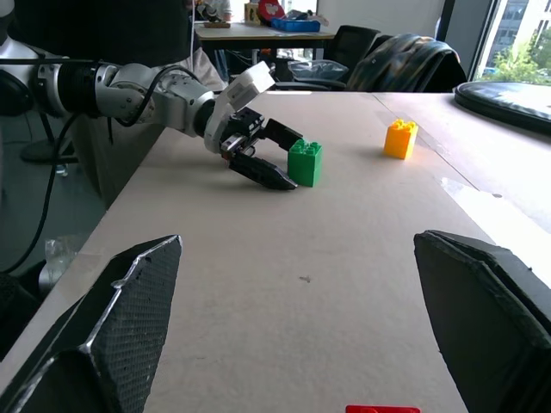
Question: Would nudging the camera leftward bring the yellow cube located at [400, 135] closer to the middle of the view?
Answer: no

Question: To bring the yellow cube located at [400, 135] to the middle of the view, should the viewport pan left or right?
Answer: right

